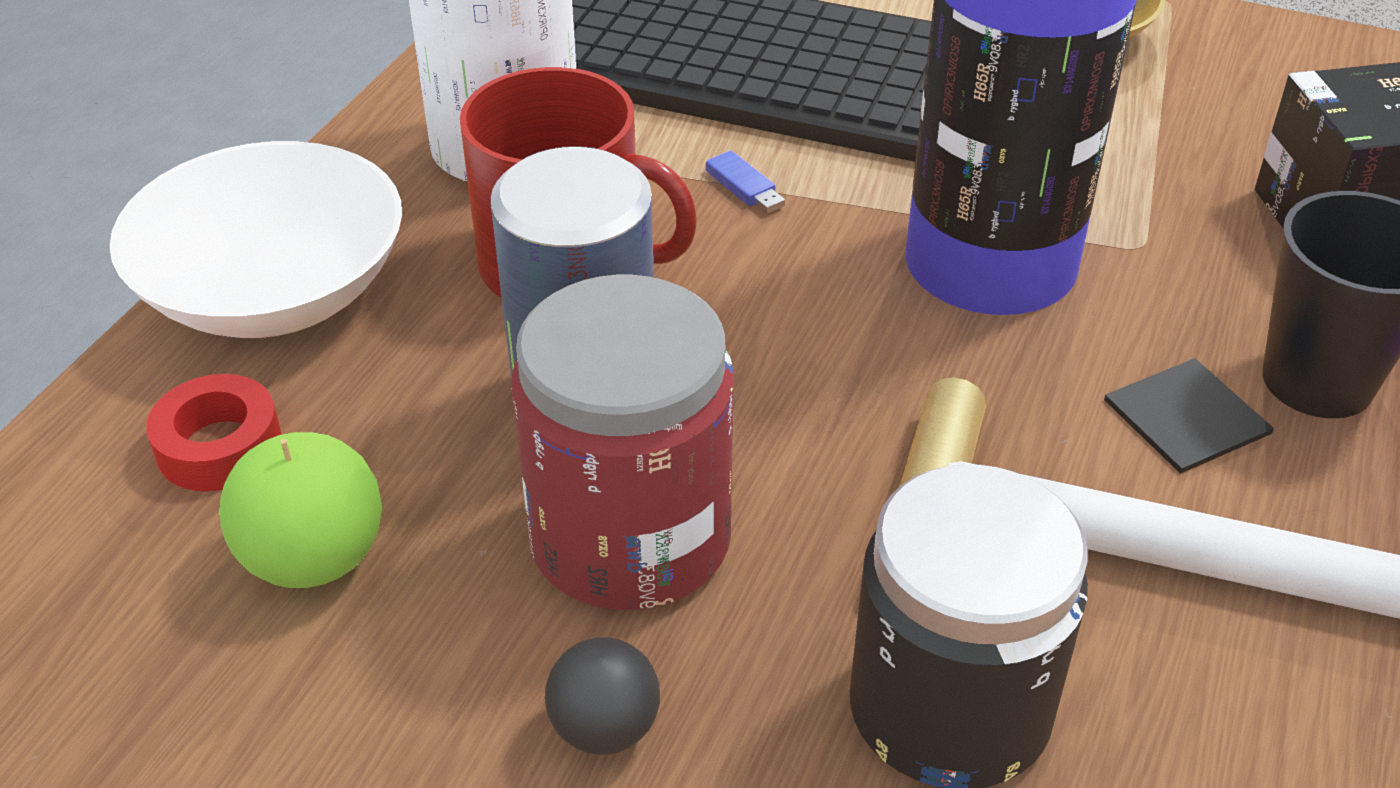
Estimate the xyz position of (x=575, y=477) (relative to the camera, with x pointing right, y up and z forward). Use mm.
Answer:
(-46, -31, 581)

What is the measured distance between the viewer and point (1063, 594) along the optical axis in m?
0.51

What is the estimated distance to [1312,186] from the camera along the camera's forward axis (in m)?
0.79

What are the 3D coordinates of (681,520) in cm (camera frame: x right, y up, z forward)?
(-0.7, -4.9, 60.2)

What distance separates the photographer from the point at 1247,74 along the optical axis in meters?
0.93

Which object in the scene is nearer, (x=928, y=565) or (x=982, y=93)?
(x=928, y=565)

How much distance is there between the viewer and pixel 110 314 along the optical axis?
1.96 metres

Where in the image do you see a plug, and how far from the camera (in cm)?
(744,181), 83.7 cm

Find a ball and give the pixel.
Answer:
(602, 695)

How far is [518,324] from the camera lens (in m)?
0.66

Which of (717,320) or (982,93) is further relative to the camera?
(982,93)

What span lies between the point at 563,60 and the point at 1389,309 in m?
0.42

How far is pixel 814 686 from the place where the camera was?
60.9 cm

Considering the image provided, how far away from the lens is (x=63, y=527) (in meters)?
0.67

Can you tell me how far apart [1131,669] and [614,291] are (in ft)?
0.82

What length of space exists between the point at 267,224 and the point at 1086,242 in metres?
0.42

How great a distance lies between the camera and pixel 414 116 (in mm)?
897

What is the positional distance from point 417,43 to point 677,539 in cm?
33.8

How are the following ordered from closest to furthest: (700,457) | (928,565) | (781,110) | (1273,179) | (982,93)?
(928,565) → (700,457) → (982,93) → (1273,179) → (781,110)
